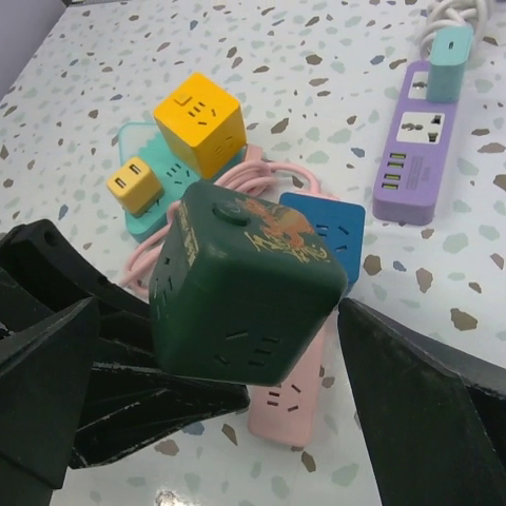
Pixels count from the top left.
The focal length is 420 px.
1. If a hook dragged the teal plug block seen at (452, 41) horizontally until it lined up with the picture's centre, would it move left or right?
left
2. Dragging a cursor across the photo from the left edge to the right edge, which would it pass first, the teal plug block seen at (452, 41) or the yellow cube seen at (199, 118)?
the yellow cube
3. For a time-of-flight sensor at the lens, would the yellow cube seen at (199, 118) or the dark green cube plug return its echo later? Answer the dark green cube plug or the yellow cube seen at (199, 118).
the yellow cube
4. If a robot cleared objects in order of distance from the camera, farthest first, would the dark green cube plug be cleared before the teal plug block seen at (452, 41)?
no
